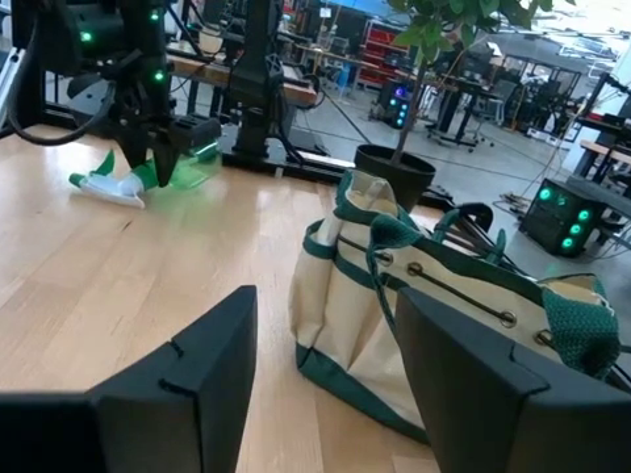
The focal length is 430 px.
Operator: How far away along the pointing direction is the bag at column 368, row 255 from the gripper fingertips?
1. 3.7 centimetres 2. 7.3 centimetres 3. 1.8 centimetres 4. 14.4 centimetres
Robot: 4.
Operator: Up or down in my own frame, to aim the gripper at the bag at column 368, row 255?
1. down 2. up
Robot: 1.
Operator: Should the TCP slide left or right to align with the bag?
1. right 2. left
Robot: 1.
